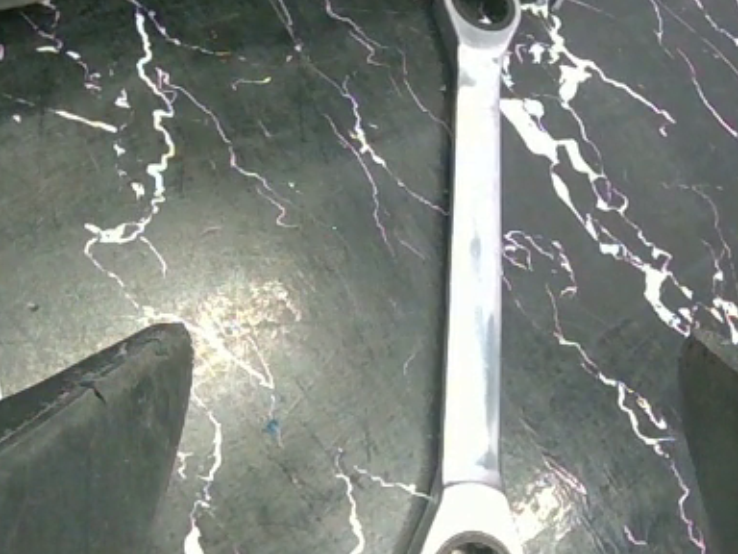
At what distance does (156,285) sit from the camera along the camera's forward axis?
0.242 metres

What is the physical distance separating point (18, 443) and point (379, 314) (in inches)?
6.72

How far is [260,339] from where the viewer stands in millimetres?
246

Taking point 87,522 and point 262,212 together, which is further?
point 262,212

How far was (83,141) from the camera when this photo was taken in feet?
0.819

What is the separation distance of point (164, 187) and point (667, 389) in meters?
0.180

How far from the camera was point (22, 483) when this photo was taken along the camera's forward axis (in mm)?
95

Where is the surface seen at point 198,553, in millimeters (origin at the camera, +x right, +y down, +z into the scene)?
(-44, 72, 223)

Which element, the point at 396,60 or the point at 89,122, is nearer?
the point at 89,122

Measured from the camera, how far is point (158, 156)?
25.5cm

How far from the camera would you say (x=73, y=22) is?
0.260m

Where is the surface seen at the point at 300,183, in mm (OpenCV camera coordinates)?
(-21, -30, 266)

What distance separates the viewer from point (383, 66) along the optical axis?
0.951ft

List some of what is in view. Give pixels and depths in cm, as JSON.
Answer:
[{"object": "wrench", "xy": [475, 299], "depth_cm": 26.6}]

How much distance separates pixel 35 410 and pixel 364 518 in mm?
150

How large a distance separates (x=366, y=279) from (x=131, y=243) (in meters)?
0.070

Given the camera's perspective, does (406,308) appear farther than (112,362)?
Yes

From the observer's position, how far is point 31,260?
23.4 centimetres
